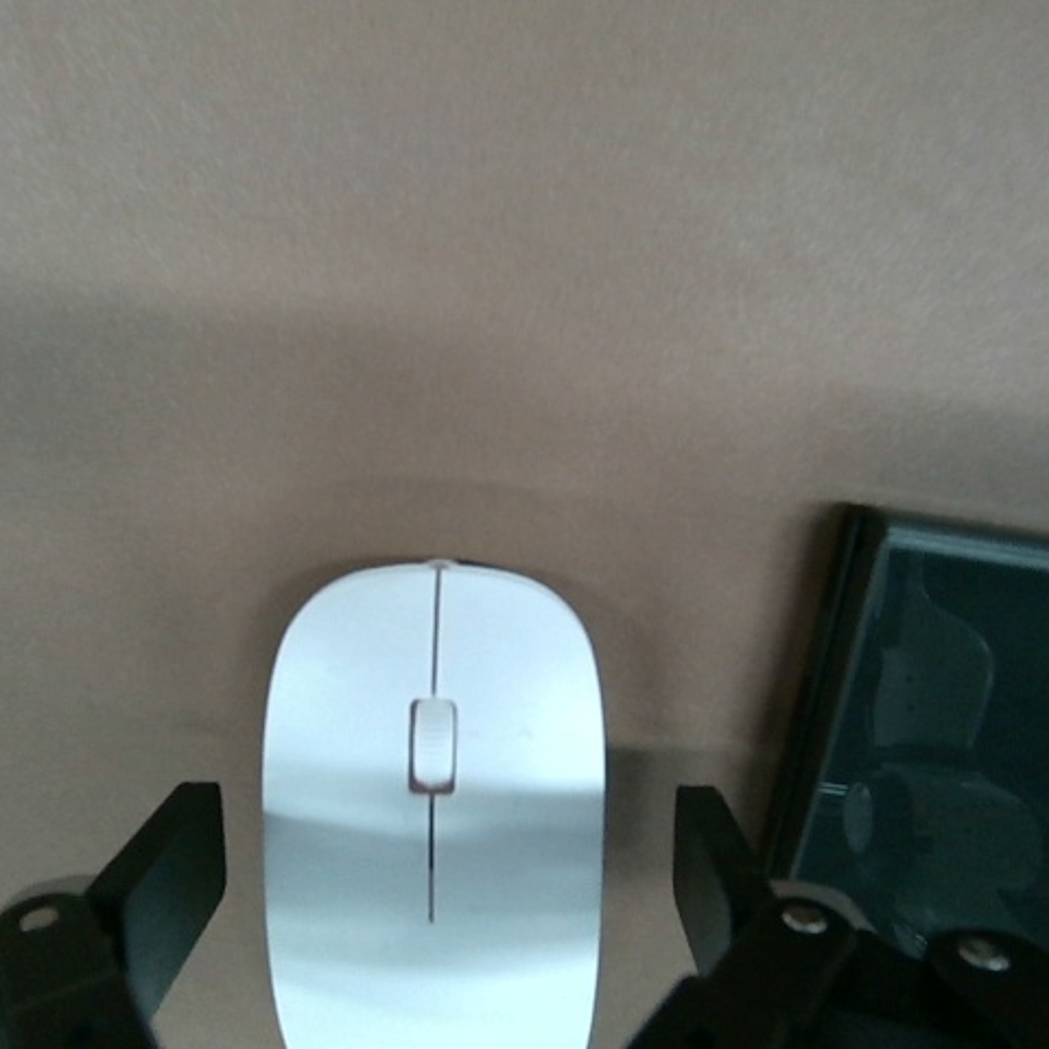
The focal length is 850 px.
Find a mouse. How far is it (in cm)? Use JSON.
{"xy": [435, 755], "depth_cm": 13.2}
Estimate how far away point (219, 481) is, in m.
0.140
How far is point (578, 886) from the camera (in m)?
0.135
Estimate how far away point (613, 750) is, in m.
0.149
